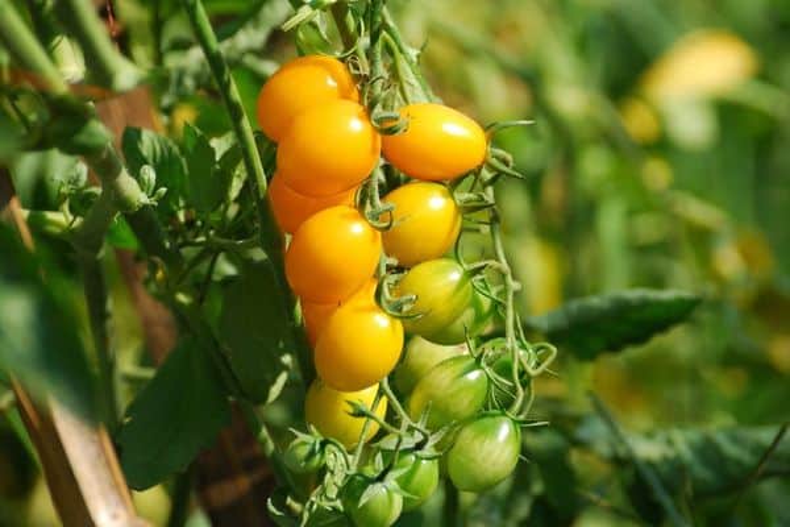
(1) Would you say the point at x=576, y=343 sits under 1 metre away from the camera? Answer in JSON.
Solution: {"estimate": true}
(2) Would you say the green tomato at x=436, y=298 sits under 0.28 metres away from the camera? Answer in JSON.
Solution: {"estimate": false}
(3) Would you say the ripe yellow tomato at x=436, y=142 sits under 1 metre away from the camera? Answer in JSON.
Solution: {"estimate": true}
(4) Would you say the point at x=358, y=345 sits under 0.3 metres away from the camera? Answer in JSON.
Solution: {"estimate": false}
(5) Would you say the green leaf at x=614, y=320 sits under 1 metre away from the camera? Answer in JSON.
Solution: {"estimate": true}
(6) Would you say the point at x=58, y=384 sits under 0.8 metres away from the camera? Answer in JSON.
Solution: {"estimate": true}
